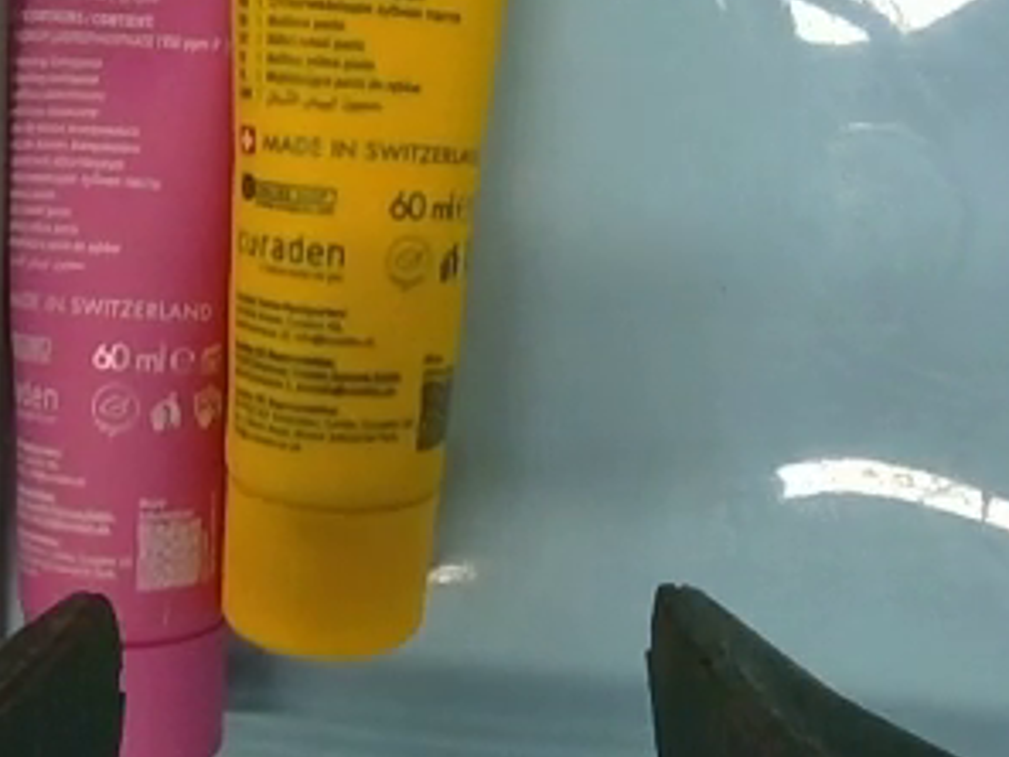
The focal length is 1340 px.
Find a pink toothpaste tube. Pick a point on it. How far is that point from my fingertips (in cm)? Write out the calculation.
Where the fingertips would meet: pixel (384, 621), depth ≈ 14.9 cm
Pink toothpaste tube: pixel (121, 46), depth ≈ 17.1 cm
Forward = object depth - fingertip depth = 17.1 - 14.9 = 2.2 cm
Right of the fingertips ≈ -3.5 cm
Down from the fingertips ≈ -7.1 cm
Total distance = √(forward² + right² + down²) = √(2.2² + (-3.5)² + (-7.1)²) = 8.2 cm
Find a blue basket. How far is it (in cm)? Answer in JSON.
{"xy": [997, 216], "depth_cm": 17.7}
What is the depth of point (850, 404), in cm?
18.7
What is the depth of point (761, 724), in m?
0.100
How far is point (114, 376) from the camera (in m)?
0.175
